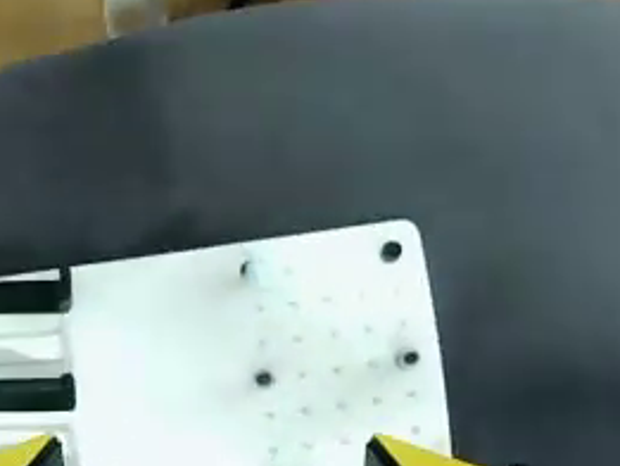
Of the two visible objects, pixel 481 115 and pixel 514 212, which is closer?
pixel 514 212

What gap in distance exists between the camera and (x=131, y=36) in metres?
0.355

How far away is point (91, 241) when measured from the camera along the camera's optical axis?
11.84 inches

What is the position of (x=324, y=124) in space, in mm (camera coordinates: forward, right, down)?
(325, 10, -71)

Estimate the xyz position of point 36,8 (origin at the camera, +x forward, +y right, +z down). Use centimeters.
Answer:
(132.1, -83.6, -74.1)

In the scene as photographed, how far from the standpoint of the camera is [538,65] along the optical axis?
0.344m

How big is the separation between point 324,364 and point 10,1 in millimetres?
1693

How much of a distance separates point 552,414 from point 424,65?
0.807 feet

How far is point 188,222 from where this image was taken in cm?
30.4

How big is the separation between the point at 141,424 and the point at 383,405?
136 mm

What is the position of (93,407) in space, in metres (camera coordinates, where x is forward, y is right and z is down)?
(0.260, -0.123, 0.101)

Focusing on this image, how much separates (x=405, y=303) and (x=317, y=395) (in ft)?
0.235

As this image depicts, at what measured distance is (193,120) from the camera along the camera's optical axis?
32.7cm

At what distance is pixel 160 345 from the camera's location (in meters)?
0.273

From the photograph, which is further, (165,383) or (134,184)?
(134,184)

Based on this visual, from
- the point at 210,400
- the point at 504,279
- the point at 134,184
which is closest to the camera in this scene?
the point at 210,400

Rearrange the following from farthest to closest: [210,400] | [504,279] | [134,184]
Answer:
[134,184], [504,279], [210,400]

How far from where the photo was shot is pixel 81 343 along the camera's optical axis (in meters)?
0.272

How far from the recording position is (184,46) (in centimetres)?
34.9

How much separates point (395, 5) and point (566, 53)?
5.63 inches

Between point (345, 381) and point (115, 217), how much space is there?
0.175m

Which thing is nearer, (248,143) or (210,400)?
(210,400)

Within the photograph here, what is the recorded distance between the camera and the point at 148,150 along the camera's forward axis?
0.321m
